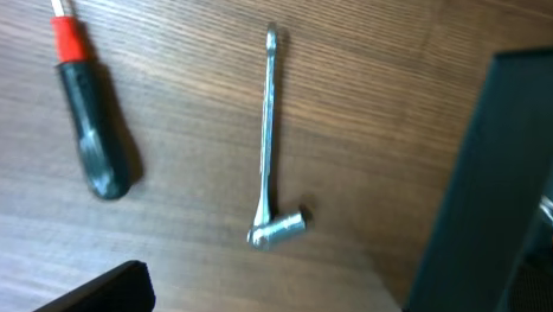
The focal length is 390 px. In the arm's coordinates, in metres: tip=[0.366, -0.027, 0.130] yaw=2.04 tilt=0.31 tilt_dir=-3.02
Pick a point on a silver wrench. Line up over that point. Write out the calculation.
Silver wrench: at (269, 231)
Spot straight below the gripper: (306, 161)
Offset right in the picture ≈ -0.022 m
Offset up in the picture ≈ -0.039 m
Picture right, in the arm's axes = (cos(yaw), sin(yaw)) = (cos(2.04), sin(2.04)) = (-0.452, 0.892)
Picture up, in the arm's axes = (-sin(yaw), cos(yaw)) = (-0.892, -0.452)
Move = offset right × picture right + offset up × picture up = -0.022 × (-0.452, 0.892) + (-0.039) × (-0.892, -0.452) = (0.045, -0.002) m
Target = tip + move = (0.366, -0.027) + (0.045, -0.002) = (0.411, -0.029) m
Length of the move = √(0.045² + (-0.002)²) = 0.045 m
Lined up to begin with (within 0.02 m)? 0.045 ≥ 0.02, so no
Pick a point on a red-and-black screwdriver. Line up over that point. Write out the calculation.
Red-and-black screwdriver: at (101, 150)
Spot straight below the gripper: (306, 161)
Offset right in the picture ≈ -0.109 m
Offset up in the picture ≈ 0.011 m
Picture right, in the arm's axes = (cos(yaw), sin(yaw)) = (cos(2.04), sin(2.04)) = (-0.452, 0.892)
Picture up, in the arm's axes = (-sin(yaw), cos(yaw)) = (-0.892, -0.452)
Move = offset right × picture right + offset up × picture up = -0.109 × (-0.452, 0.892) + 0.011 × (-0.892, -0.452) = (0.039, -0.102) m
Target = tip + move = (0.366, -0.027) + (0.039, -0.102) = (0.405, -0.129) m
Length of the move = √(0.039² + (-0.102)²) = 0.109 m
Lined up to begin with (within 0.02 m)? 0.109 ≥ 0.02, so no
